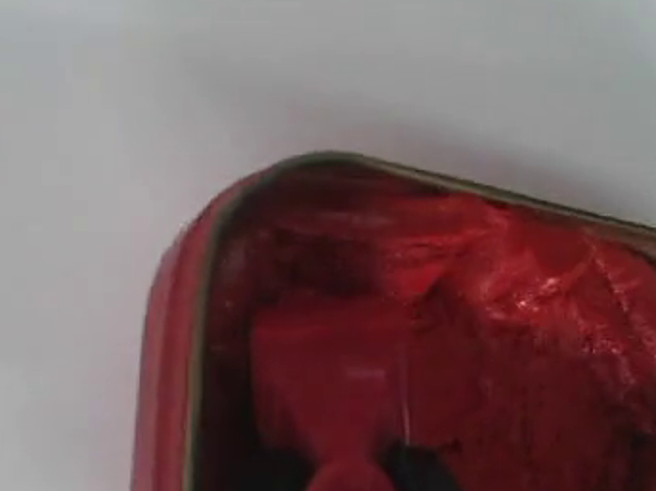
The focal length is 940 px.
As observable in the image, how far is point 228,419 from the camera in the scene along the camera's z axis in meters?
0.140

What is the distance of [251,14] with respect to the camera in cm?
20.4

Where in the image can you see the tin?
(163,425)

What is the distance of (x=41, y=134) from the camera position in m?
0.189

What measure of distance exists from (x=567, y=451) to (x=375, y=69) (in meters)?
0.092

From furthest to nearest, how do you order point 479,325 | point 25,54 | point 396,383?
point 25,54, point 479,325, point 396,383

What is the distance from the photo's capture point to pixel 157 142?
7.67 inches

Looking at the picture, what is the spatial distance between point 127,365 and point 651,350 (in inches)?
4.01

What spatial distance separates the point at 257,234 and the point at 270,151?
58 millimetres

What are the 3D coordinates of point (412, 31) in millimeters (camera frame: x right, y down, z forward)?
(19, -48, 213)

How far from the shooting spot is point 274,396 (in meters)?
0.113

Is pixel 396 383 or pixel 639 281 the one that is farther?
pixel 639 281

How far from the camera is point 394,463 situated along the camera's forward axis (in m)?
0.108

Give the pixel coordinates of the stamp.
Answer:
[337, 425]

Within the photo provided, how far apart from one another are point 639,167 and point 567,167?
19 mm

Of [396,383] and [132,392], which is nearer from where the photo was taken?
[396,383]

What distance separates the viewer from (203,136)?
0.648ft

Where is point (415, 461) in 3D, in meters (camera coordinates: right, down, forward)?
(0.010, 0.025, 0.109)

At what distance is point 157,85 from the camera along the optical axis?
7.72 inches
